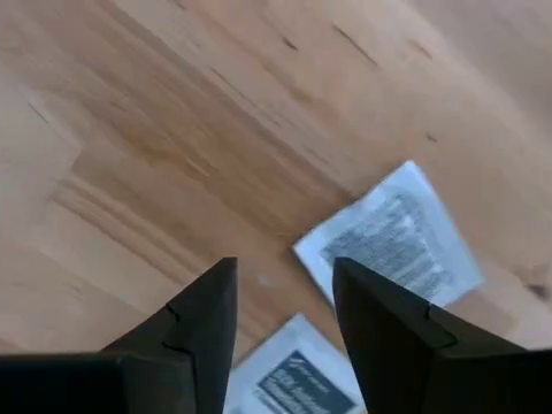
### Two claims: the small white packet seen at (296, 377) is to the left of the white antiseptic packet seen at (392, 230), or the small white packet seen at (296, 377) is to the right of the white antiseptic packet seen at (392, 230), from the camera's view. Which direction appears in the false claim: right or left?
right

### Hit the white antiseptic packet seen at (392, 230) from its right side, as seen in the image: would it move toward the picture's middle?
yes

